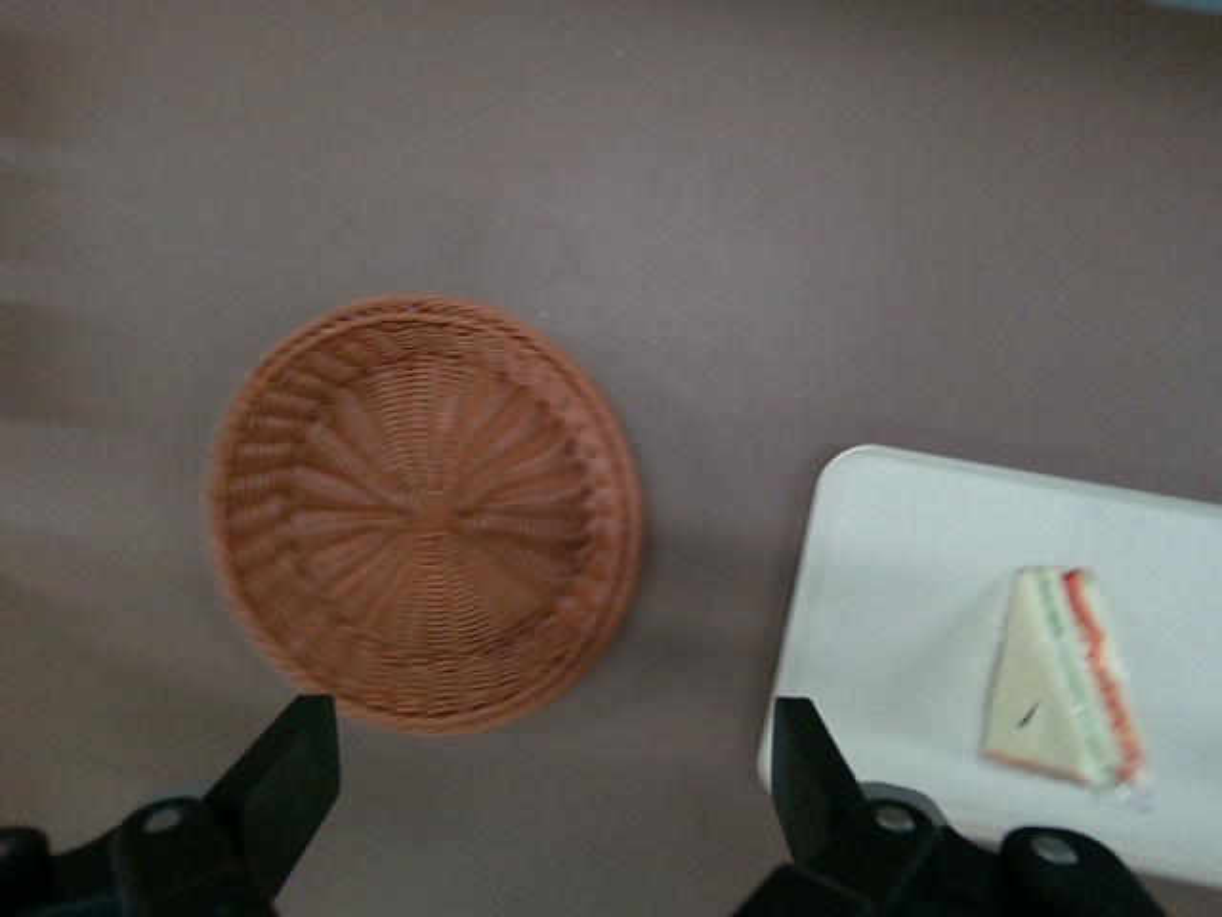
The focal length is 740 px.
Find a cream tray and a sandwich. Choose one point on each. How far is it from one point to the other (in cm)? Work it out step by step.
Cream tray: at (917, 574), depth ≈ 52.1 cm
Sandwich: at (1066, 679), depth ≈ 52.2 cm
Gap in the image plane ≈ 13.0 cm
Depth gap = 52.2 - 52.1 = 0.1 cm
Total distance = √(gap in the image plane² + depth gap²) = √(13.0² + 0.1²) = 13.0 cm
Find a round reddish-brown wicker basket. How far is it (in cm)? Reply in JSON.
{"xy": [421, 507], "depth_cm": 53.0}
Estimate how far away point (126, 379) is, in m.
0.542
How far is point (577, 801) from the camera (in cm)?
55.7
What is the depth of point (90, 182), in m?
0.528
